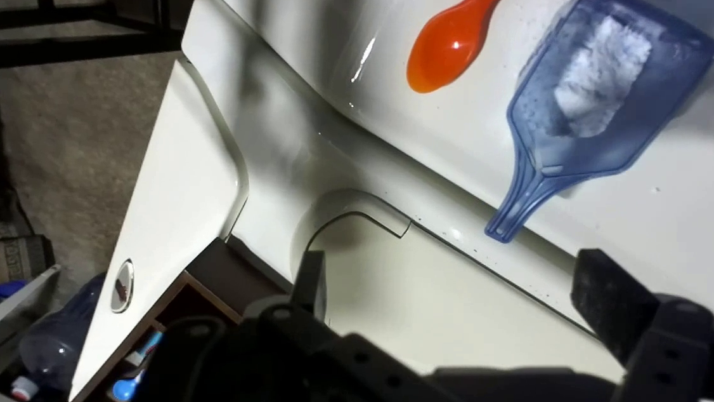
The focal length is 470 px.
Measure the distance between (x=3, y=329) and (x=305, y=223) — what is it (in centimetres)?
181.8

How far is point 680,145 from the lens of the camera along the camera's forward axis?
27.7 cm

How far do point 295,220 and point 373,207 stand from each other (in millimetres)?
73

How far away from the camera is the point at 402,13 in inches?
11.09

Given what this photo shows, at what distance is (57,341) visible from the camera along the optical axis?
4.996ft

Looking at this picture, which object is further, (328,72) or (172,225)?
(172,225)

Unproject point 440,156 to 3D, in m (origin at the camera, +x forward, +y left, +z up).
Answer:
(0.318, -0.057, 0.030)

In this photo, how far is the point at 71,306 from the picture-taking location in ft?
5.374

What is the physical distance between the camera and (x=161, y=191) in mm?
463

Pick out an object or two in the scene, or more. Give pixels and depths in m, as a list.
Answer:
- blue scoop (622,127): 0.227 m

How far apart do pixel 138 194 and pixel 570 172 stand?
423 millimetres

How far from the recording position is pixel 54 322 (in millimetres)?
1570

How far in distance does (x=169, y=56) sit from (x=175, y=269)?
3.415ft

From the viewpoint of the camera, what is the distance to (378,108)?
12.36 inches

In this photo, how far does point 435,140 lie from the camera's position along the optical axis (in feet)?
1.028

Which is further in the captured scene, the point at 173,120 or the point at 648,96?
the point at 173,120

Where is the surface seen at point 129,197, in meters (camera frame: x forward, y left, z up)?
(1.623, 0.785, 0.013)
